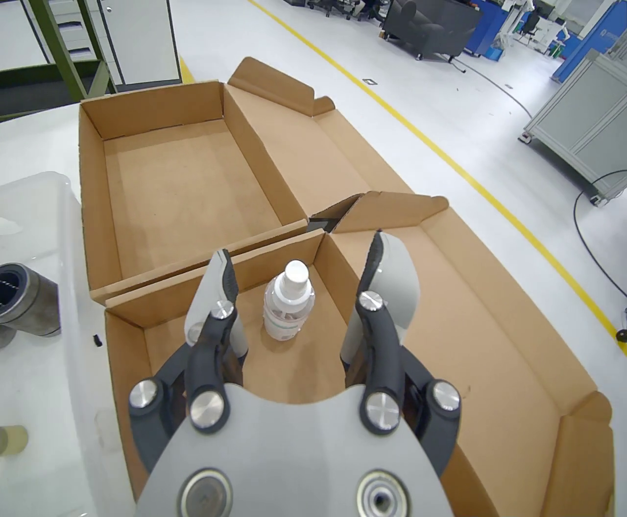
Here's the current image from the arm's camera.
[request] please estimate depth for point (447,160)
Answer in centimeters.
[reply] 160.9
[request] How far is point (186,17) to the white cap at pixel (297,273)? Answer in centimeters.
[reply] 349.6
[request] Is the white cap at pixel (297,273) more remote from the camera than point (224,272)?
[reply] Yes.
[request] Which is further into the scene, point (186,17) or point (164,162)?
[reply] point (186,17)
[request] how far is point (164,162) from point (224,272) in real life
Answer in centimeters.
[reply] 34.6
